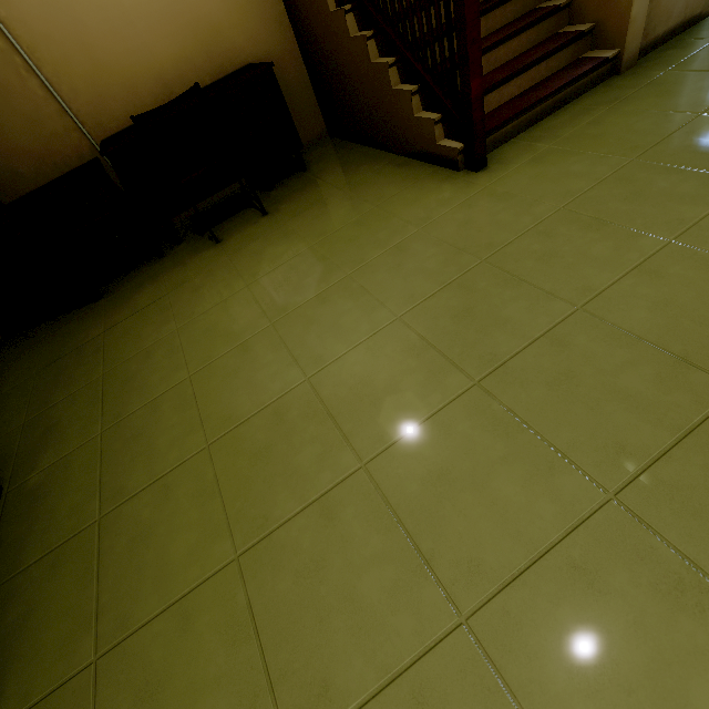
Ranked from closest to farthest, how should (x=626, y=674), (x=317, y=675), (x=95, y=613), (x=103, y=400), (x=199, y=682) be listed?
(x=626, y=674) → (x=317, y=675) → (x=199, y=682) → (x=95, y=613) → (x=103, y=400)

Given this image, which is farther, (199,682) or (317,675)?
(199,682)

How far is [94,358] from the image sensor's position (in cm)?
228

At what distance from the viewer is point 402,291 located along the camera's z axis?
1.73 m

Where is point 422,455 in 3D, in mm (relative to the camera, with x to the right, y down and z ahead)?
(225, 334, 1169)

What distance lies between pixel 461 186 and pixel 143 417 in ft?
7.27

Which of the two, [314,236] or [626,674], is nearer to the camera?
[626,674]

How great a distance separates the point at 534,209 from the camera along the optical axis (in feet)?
5.95

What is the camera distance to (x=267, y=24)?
299 cm

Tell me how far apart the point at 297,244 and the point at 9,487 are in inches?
79.5

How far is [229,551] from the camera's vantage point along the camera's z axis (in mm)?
1171

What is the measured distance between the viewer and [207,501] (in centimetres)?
132

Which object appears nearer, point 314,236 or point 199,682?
point 199,682

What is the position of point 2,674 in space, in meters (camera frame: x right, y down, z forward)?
(-1.14, 1.04, 1.15)

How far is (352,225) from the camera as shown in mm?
2316

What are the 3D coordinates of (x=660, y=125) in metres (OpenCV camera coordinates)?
(1.67, -1.25, 1.93)

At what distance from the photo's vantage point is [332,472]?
1.23 meters

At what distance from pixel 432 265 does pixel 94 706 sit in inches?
78.6

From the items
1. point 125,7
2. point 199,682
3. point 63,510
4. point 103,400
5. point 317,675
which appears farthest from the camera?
point 125,7

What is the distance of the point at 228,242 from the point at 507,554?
271 cm

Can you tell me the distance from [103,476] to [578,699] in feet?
5.90

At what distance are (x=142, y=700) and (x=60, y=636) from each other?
43 centimetres

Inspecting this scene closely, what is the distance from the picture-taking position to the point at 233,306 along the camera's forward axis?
7.04 feet
